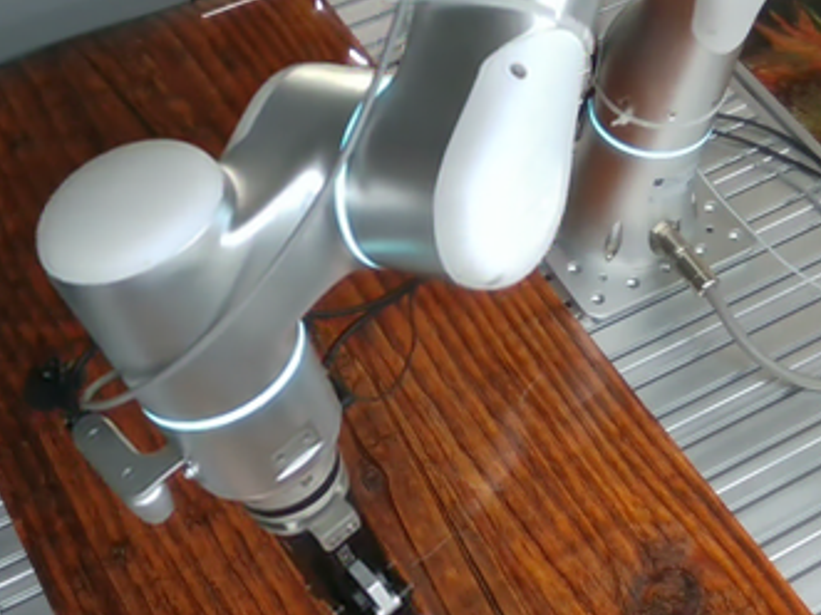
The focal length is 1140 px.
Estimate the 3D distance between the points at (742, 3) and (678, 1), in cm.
5.3
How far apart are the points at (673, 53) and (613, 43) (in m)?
0.068
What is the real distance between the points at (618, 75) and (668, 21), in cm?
8.5
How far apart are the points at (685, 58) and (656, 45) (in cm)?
2.8
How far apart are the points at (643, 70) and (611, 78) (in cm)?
4.4
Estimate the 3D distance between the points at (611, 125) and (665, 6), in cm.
15.2
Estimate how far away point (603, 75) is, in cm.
108.2
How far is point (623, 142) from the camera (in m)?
1.109
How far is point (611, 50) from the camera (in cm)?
105.7
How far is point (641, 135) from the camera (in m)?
1.091
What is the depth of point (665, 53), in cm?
100.6
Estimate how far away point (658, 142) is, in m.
1.095
